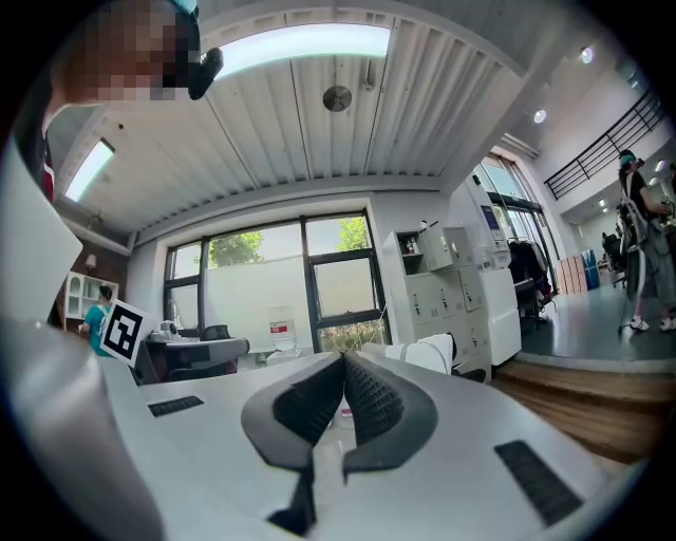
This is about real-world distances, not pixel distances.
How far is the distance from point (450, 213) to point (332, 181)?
6.448 feet

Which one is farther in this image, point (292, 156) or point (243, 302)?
point (243, 302)

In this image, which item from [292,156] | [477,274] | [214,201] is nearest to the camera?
[477,274]

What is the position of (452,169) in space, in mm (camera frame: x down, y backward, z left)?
(-1596, -1929, -1749)

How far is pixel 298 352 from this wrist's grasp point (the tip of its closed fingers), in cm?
173.0

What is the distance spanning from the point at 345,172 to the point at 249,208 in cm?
149.1

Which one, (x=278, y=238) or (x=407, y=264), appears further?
(x=278, y=238)

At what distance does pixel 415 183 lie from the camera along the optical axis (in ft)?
7.240

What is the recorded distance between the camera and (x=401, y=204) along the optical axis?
2.228 meters

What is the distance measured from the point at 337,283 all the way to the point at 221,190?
2.209 m

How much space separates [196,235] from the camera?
2.179 m

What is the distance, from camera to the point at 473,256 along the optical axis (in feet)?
5.104

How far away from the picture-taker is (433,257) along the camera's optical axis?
1.413 m

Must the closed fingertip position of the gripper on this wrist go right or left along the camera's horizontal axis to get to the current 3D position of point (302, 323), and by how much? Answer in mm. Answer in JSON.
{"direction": "left", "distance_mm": 489}

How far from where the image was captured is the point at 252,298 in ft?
6.964

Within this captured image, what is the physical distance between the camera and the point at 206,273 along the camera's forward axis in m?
2.173

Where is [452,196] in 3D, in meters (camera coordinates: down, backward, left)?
(-1.363, -2.353, -2.010)

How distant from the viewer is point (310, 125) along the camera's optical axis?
1316 mm

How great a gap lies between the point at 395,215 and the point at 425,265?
0.996 m

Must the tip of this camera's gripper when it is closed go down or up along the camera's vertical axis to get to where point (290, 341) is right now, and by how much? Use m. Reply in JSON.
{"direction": "down", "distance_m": 0.670}

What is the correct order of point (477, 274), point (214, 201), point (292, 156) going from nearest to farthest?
point (477, 274) < point (292, 156) < point (214, 201)

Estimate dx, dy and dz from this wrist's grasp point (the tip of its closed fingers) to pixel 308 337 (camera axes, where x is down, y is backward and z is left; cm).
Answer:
(81.6, -193.5, 40.1)

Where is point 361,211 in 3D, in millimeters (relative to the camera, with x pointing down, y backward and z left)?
(-972, -2465, -356)

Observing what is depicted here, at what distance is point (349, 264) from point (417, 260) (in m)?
0.995

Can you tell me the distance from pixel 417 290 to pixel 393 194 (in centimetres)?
160.1

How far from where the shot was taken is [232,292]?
2.131 m

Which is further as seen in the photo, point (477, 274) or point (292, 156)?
point (292, 156)
